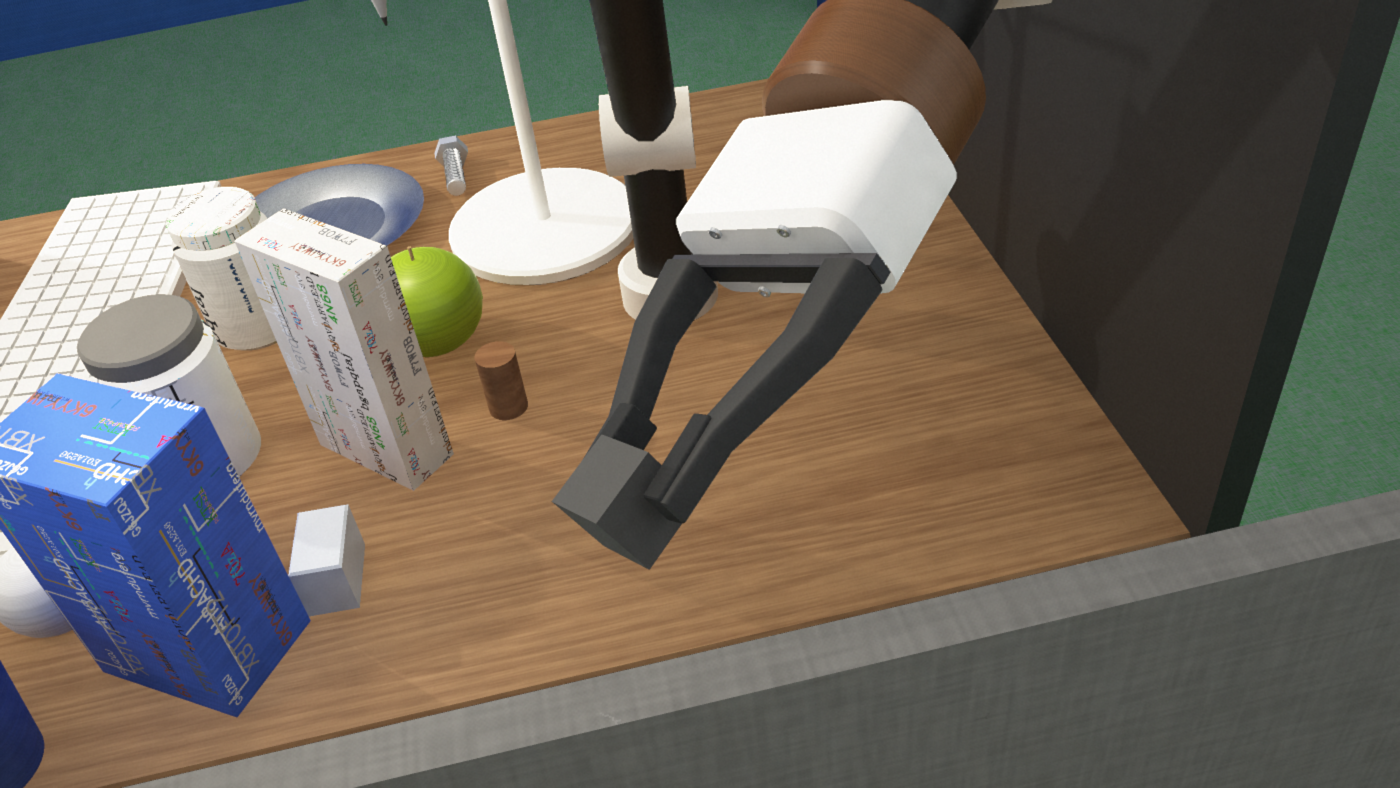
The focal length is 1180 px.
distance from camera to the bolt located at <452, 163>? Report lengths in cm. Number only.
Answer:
100.3
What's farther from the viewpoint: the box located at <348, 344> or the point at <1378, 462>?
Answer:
point at <1378, 462>
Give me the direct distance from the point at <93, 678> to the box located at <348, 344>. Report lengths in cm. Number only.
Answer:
23.0
